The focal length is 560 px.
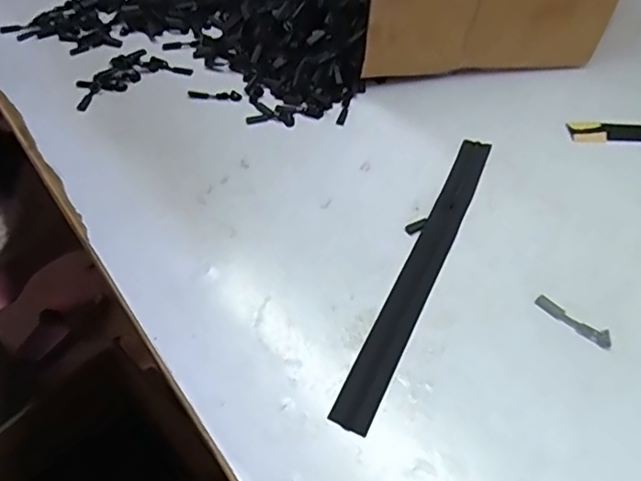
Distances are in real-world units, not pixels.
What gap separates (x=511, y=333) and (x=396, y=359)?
10.0 cm

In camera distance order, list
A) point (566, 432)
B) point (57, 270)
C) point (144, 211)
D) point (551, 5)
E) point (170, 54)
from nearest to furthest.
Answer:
point (566, 432), point (144, 211), point (551, 5), point (170, 54), point (57, 270)

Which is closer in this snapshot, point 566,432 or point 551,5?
point 566,432

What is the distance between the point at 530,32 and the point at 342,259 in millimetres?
365

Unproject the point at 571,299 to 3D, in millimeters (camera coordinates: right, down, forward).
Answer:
(213, 50, 478)

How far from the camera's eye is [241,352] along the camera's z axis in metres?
0.440

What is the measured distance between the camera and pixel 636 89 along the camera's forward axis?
69.5cm

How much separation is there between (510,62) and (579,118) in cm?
10.4

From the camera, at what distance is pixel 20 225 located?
735 mm

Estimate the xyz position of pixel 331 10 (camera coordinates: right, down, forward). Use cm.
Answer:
(1.3, -26.2, 64.2)

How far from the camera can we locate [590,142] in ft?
2.013

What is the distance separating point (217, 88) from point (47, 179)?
0.214m

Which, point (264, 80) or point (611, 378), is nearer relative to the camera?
point (611, 378)

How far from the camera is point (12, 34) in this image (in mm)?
706

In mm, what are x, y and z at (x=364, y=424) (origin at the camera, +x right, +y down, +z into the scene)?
(31, 132, 405)

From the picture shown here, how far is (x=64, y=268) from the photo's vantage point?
1.233 m

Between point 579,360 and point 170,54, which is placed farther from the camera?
point 170,54

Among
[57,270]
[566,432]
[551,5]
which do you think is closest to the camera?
[566,432]

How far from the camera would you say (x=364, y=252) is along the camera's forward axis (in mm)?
510

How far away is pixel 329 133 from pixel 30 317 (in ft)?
3.102

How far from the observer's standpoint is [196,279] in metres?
0.483

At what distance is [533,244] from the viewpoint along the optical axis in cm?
51.5

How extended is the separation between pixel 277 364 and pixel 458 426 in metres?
0.141
